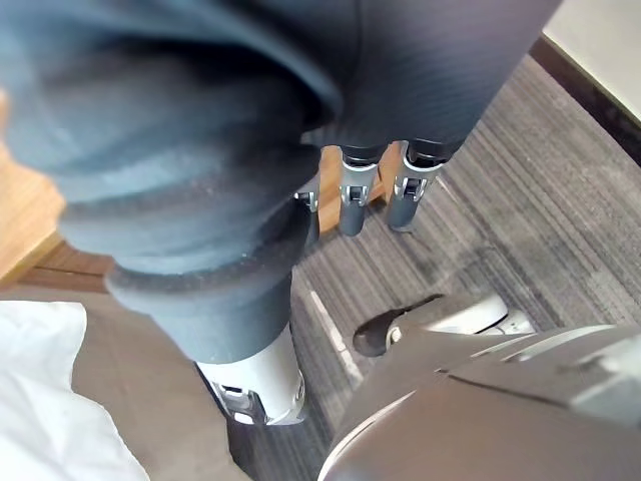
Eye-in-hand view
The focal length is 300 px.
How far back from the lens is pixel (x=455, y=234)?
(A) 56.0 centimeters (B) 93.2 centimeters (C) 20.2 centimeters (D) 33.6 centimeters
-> A
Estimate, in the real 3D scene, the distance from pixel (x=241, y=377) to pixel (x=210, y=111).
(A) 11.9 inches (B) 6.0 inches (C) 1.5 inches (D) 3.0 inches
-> D
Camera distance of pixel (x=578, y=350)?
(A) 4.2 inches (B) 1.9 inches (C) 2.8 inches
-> C
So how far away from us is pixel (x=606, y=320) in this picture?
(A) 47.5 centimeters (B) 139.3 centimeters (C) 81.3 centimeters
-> A
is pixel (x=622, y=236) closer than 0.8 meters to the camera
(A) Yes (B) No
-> A
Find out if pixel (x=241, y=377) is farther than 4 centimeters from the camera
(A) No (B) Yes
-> B
